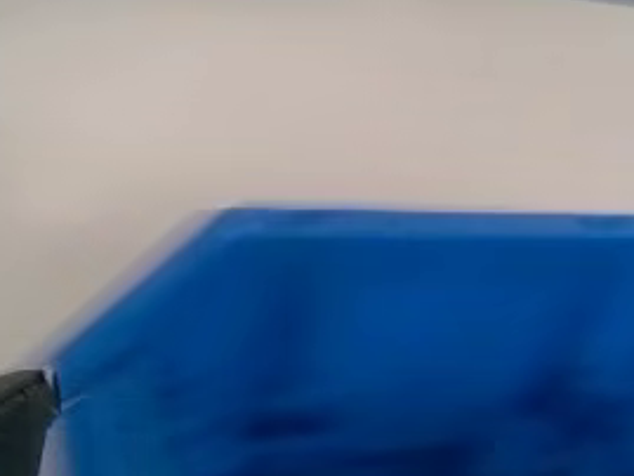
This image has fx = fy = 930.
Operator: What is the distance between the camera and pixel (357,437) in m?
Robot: Looking through the camera, pixel (357,437) is about 0.239 m away.
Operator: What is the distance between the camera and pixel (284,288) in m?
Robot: Looking through the camera, pixel (284,288) is about 0.212 m away.
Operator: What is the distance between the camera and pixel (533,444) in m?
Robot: Looking through the camera, pixel (533,444) is about 0.250 m away.
